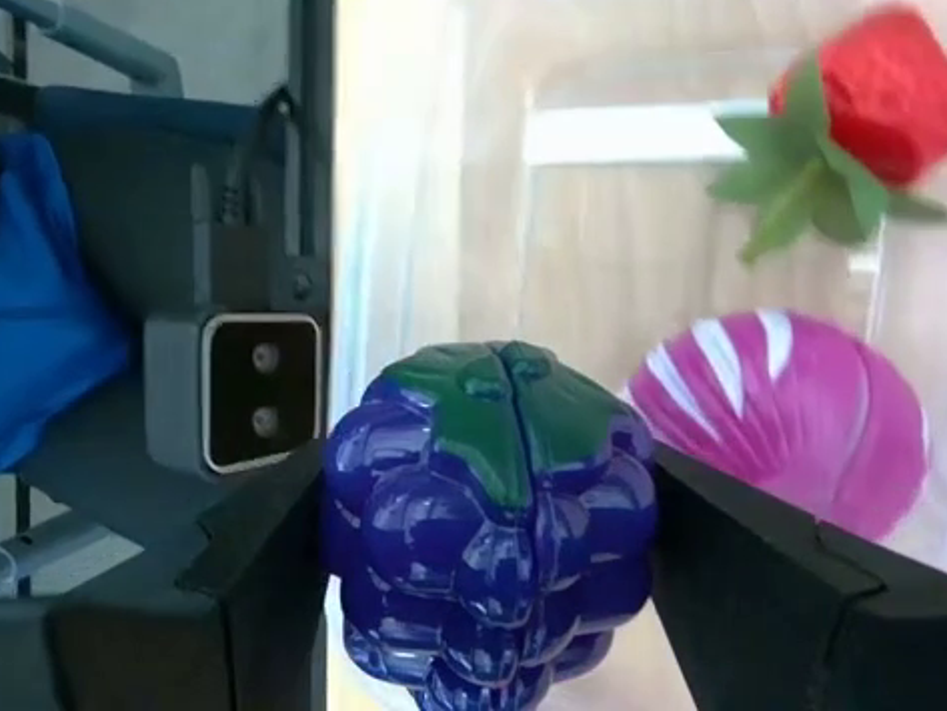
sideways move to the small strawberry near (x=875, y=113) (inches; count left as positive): -2.7
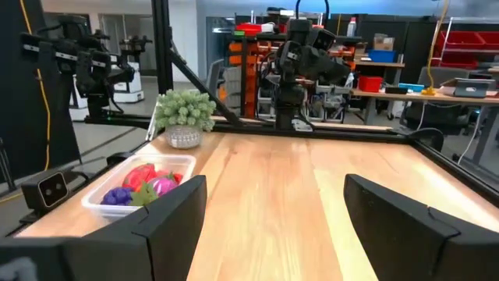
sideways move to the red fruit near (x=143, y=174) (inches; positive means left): +7.1
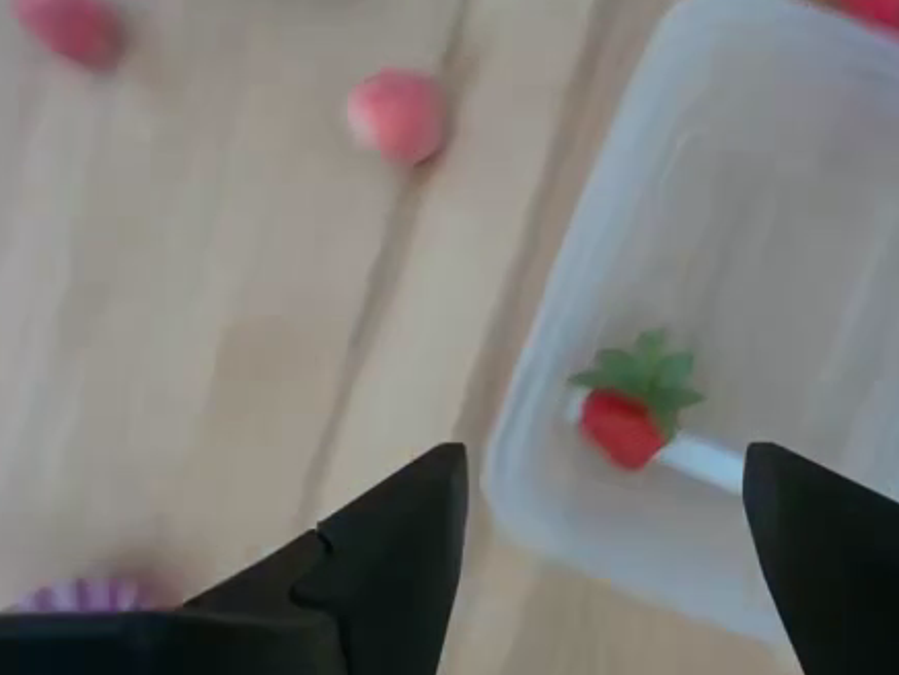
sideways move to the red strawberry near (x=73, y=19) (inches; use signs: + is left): +6.8
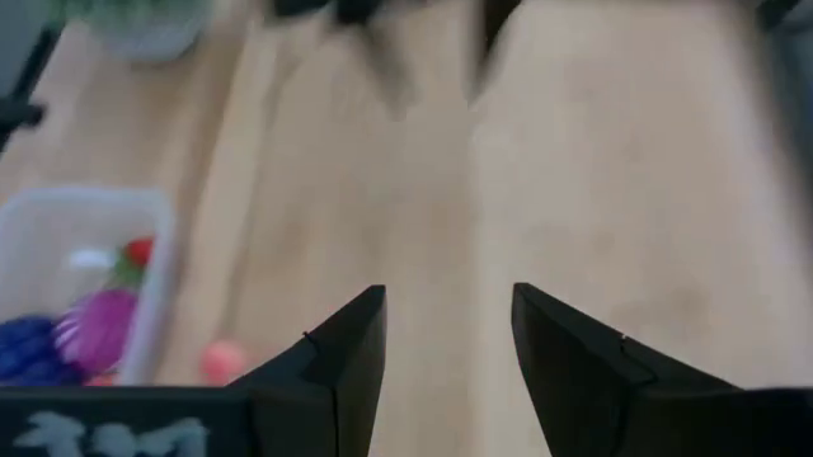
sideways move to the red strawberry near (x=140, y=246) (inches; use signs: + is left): +8.2
